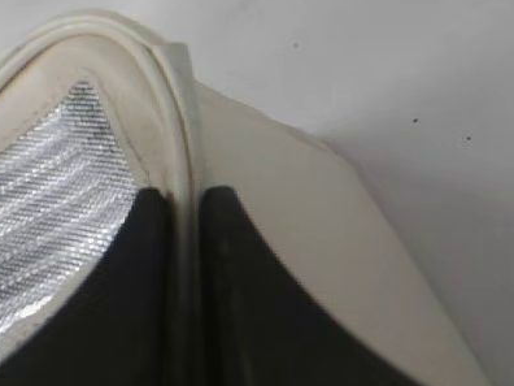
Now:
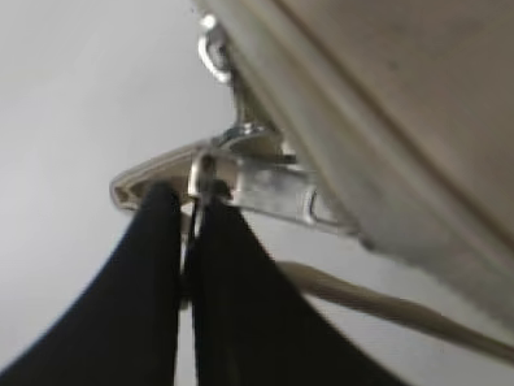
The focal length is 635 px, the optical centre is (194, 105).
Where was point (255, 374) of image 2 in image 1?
on the gripper
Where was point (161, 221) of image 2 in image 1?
on the gripper
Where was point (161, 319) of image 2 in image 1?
on the gripper
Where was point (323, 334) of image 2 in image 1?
on the gripper
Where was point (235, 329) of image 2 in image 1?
on the gripper
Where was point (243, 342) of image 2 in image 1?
on the gripper
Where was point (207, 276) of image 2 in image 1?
on the gripper
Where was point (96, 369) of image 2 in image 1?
on the gripper
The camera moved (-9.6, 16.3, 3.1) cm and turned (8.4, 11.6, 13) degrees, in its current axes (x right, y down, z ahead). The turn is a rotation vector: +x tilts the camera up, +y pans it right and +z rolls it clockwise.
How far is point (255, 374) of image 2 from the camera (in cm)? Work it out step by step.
In image 1: it moves with the camera, so can't triangulate
Estimated depth ≈ 6.4 cm
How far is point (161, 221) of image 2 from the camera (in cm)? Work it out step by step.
In image 1: it moves with the camera, so can't triangulate
Estimated depth ≈ 10.1 cm
